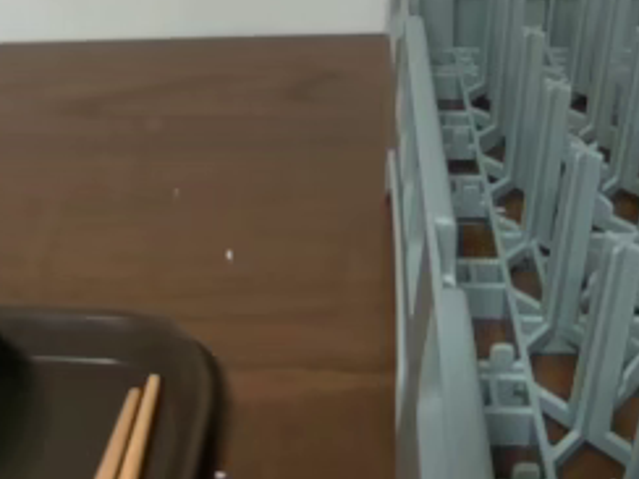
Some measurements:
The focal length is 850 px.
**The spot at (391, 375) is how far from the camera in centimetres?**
33.8 centimetres

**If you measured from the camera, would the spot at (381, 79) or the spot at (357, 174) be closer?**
the spot at (357, 174)

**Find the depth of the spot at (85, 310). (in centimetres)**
36.5 centimetres

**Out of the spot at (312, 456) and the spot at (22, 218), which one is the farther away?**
the spot at (22, 218)

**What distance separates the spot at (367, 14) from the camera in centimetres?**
60.2 centimetres

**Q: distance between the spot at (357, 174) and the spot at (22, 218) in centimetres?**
17.4 centimetres

